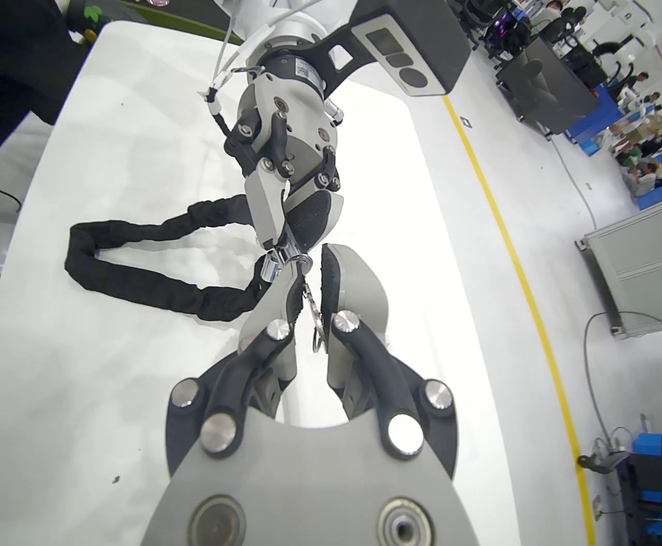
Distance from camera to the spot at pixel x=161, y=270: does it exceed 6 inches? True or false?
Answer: true
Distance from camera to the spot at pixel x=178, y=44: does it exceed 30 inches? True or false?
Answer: false
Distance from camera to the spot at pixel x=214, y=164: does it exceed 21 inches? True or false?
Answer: false
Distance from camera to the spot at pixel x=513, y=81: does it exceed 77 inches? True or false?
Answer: true
